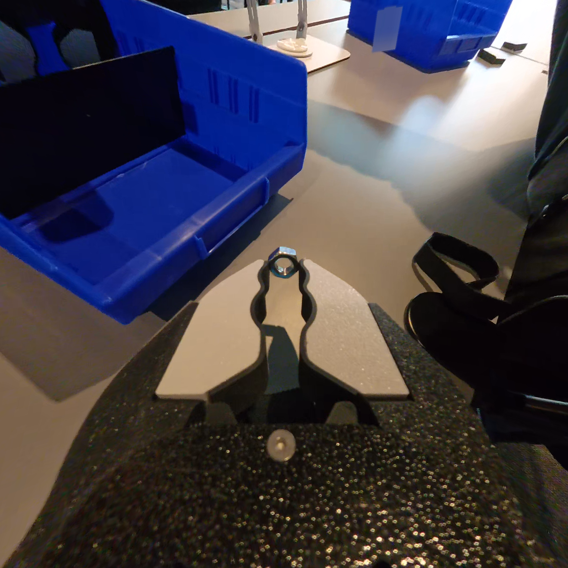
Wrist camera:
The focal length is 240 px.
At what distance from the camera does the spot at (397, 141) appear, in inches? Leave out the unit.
13.4
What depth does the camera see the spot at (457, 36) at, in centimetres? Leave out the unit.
48.3
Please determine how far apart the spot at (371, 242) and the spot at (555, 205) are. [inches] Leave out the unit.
7.6
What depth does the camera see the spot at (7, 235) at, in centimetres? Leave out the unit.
8.3
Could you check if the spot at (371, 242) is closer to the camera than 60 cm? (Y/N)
Y
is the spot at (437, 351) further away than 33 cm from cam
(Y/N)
N
